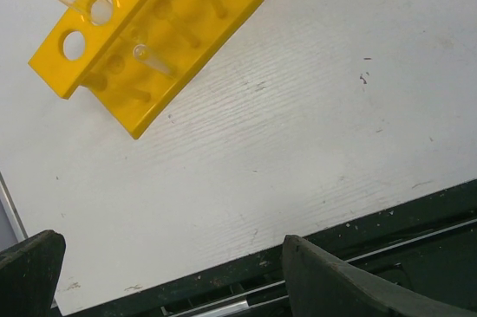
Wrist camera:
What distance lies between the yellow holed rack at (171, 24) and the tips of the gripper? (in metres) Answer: 0.244 metres
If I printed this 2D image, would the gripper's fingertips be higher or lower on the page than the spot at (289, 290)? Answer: higher
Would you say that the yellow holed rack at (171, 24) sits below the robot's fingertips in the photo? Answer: no
